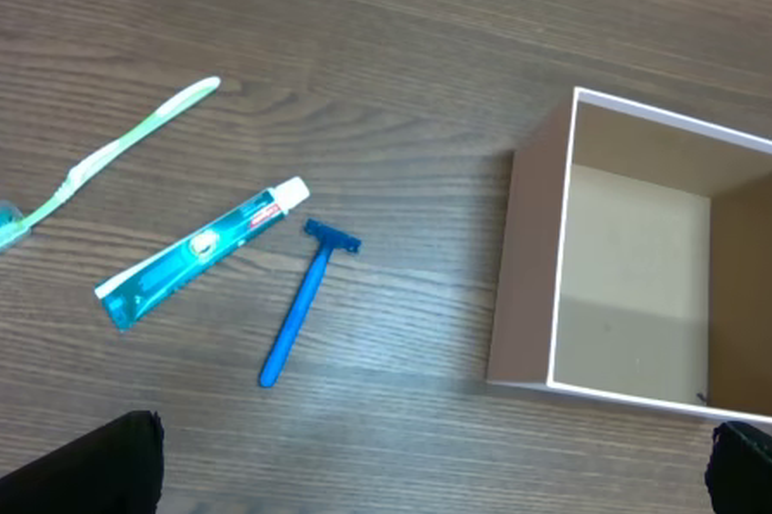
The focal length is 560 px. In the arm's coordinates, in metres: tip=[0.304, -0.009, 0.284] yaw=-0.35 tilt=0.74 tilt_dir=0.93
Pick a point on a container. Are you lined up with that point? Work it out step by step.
Container: pixel (657, 304)
Spot straight below the gripper: (322, 398)
Offset right in the image ≈ 0.258 m
Offset up in the image ≈ 0.074 m
Image right, in the arm's axes = (cos(yaw), sin(yaw)) = (cos(-0.35), sin(-0.35)) = (0.939, -0.343)
Image up, in the arm's axes = (-sin(yaw), cos(yaw)) = (0.343, 0.939)
Move = offset right × image right + offset up × image up = 0.258 × (0.939, -0.343) + 0.074 × (0.343, 0.939) = (0.268, -0.019) m
Goal = tip + move = (0.304, -0.009) + (0.268, -0.019) = (0.572, -0.028) m
Distance to move = √(0.268² + (-0.019)²) = 0.269 m
Lined up (within 0.02 m)? 0.269 ≥ 0.02, so no
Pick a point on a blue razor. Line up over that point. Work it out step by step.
Blue razor: pixel (335, 240)
Spot straight below the gripper: (322, 398)
Offset right in the image ≈ 0.003 m
Offset up in the image ≈ 0.106 m
Image right, in the arm's axes = (cos(yaw), sin(yaw)) = (cos(-0.35), sin(-0.35)) = (0.939, -0.343)
Image up, in the arm's axes = (-sin(yaw), cos(yaw)) = (0.343, 0.939)
Move = offset right × image right + offset up × image up = 0.003 × (0.939, -0.343) + 0.106 × (0.343, 0.939) = (0.039, 0.099) m
Goal = tip + move = (0.304, -0.009) + (0.039, 0.099) = (0.343, 0.090) m
Distance to move = √(0.039² + 0.099²) = 0.106 m
Lined up already (within 0.02 m)? 0.106 ≥ 0.02, so no
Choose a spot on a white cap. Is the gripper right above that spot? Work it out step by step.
White cap: pixel (289, 192)
Spot straight below the gripper: (322, 398)
Offset right in the image ≈ -0.031 m
Offset up in the image ≈ 0.135 m
Image right, in the arm's axes = (cos(yaw), sin(yaw)) = (cos(-0.35), sin(-0.35)) = (0.939, -0.343)
Image up, in the arm's axes = (-sin(yaw), cos(yaw)) = (0.343, 0.939)
Move = offset right × image right + offset up × image up = -0.031 × (0.939, -0.343) + 0.135 × (0.343, 0.939) = (0.017, 0.137) m
Goal = tip + move = (0.304, -0.009) + (0.017, 0.137) = (0.321, 0.128) m
Distance to move = √(0.017² + 0.137²) = 0.138 m
Lined up (within 0.02 m)? 0.138 ≥ 0.02, so no
